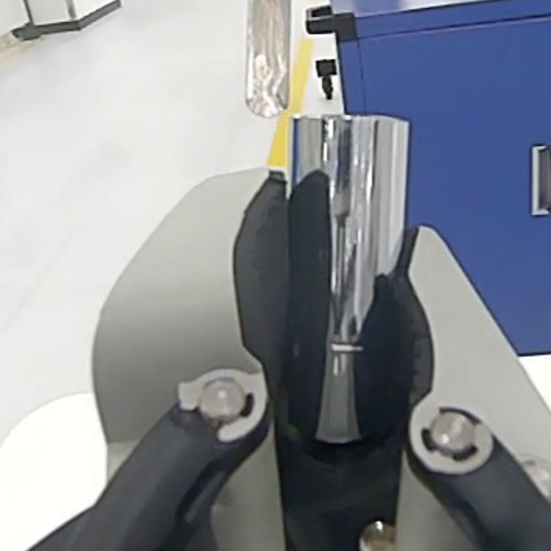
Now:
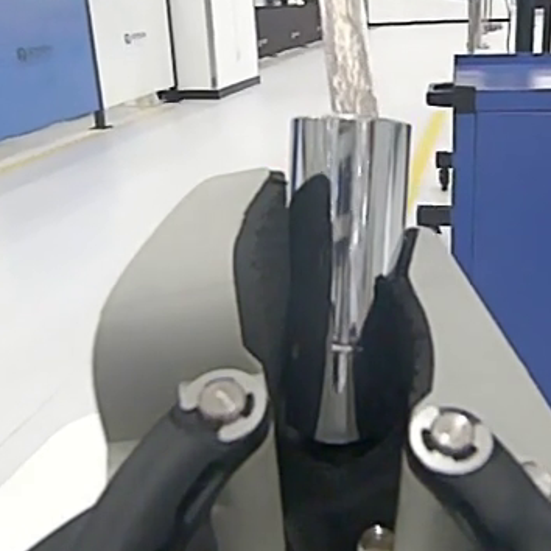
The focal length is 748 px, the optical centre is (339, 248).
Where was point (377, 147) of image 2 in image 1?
moved
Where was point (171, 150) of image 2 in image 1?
[40, 92]
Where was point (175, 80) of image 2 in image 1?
[29, 15]
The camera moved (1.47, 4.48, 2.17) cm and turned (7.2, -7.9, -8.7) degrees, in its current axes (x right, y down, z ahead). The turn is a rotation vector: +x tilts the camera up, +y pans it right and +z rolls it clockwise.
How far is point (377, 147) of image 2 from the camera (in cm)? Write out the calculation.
Match in image 1: it moved, so can't triangulate
Depth ≈ 11.4 cm
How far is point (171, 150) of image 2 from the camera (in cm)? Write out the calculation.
Match in image 1: (40, 92)
Lens distortion: small
Corrected for the turn = (40, 92) rotated by (-7.2, 7.9, 8.7) degrees = (177, 159)
Shift in y = 159 - 150 = 9 px, too small to triangulate
Depth ≈ 454.4 cm
